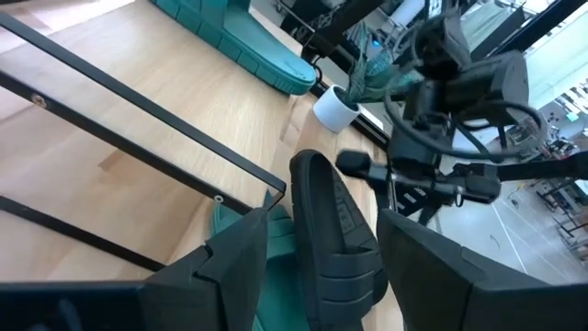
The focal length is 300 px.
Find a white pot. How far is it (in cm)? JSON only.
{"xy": [335, 115], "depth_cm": 73.3}
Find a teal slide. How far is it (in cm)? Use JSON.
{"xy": [219, 19], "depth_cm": 33.7}
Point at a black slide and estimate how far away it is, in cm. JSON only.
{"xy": [342, 272], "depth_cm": 33.2}
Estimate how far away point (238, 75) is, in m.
0.35
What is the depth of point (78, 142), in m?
0.34
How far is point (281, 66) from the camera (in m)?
0.37
